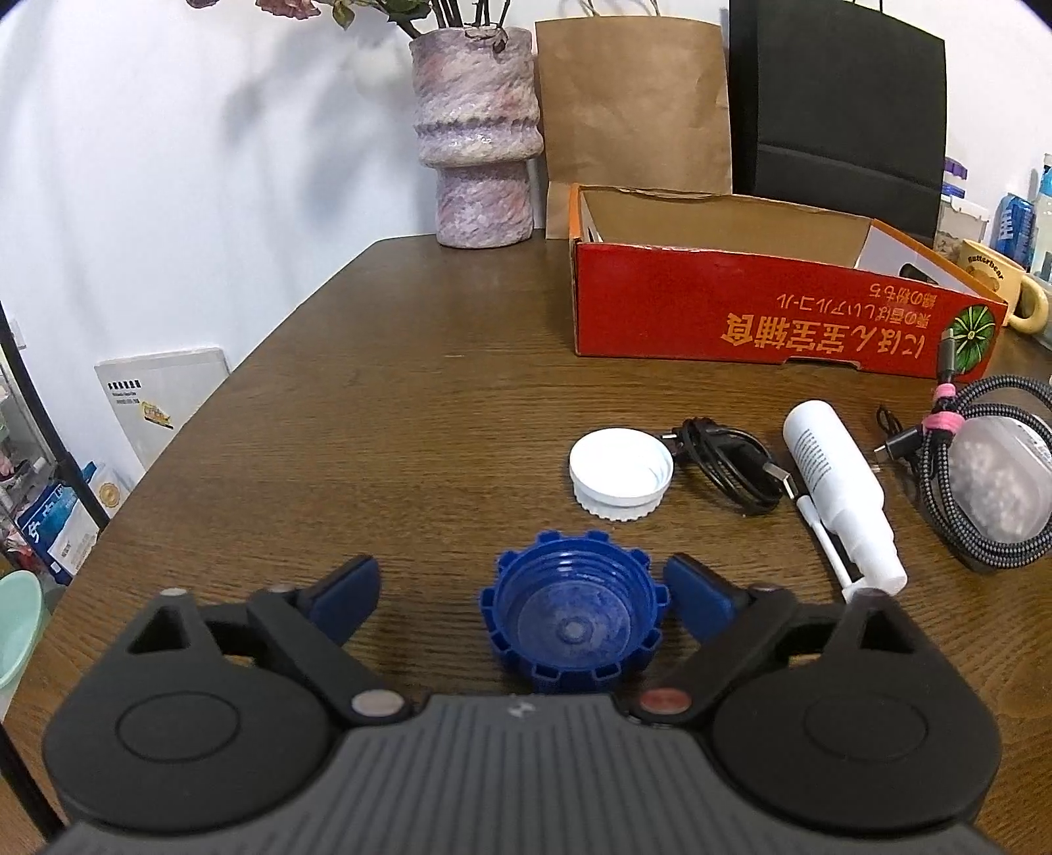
Prompt: How far back from the lens is the white spray bottle at (839, 490)? Tell me briefly.
Response: About 0.159 m from the camera.

Prompt: From this photo, how wide is the white cap at (622, 474)? Tell me briefly.
Response: roughly 0.041 m

Prompt: Which object, the white cap at (622, 474) or the blue ribbed cap at (573, 622), has more distance to the camera? Tell me briefly.
Response: My answer is the white cap.

